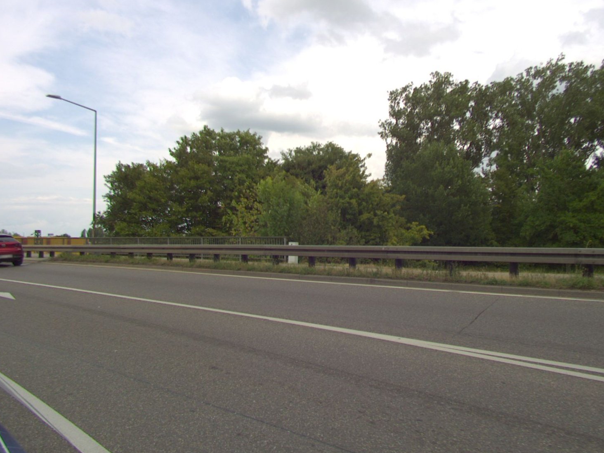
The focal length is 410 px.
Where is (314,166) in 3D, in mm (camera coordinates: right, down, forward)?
(991, -4440, 31355)

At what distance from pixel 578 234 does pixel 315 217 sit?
3204cm

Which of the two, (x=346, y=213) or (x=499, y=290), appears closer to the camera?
(x=499, y=290)

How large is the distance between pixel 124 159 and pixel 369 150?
1608 cm

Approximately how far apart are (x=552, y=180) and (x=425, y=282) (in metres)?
39.1

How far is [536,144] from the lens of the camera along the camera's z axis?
60402 millimetres

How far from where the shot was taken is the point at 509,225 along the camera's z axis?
45.7 meters

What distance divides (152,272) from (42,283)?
2667 mm

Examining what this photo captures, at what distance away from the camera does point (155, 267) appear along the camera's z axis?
43.1 feet

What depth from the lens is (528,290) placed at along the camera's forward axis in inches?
300

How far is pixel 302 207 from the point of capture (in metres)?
18.0

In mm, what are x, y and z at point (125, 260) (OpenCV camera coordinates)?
(-6709, 1237, 16014)

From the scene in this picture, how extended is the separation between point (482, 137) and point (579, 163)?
16.8m

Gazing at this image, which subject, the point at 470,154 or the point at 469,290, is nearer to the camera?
the point at 469,290

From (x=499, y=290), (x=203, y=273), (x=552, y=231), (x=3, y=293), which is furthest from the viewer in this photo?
(x=552, y=231)

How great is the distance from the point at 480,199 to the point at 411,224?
20.2 meters

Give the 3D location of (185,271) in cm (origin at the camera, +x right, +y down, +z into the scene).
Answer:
(-329, 124, 1186)

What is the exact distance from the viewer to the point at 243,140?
31.6 m

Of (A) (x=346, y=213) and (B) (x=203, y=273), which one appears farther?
(A) (x=346, y=213)

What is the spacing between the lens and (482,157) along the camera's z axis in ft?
175

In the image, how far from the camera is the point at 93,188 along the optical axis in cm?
2496

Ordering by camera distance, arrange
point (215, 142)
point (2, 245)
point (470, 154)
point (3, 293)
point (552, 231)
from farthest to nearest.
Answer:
point (470, 154)
point (552, 231)
point (215, 142)
point (2, 245)
point (3, 293)

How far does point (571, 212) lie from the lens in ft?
123
